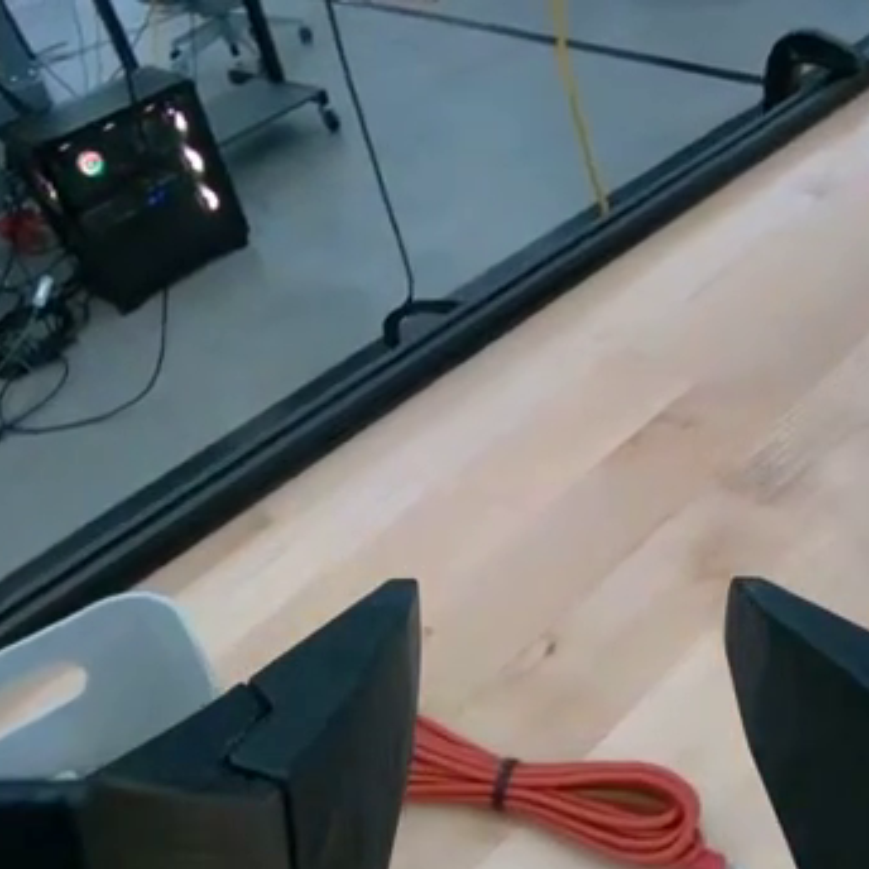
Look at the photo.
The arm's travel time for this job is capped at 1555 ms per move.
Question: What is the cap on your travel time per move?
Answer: Travel time is capped at 1555 ms per move.

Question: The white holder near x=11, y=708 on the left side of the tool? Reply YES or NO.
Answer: YES

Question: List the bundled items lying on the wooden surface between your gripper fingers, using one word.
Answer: Cable

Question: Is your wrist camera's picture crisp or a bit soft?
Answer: The picture is a bit soft, with fine details looking slightly blurred.

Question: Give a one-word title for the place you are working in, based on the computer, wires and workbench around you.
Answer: Workshop

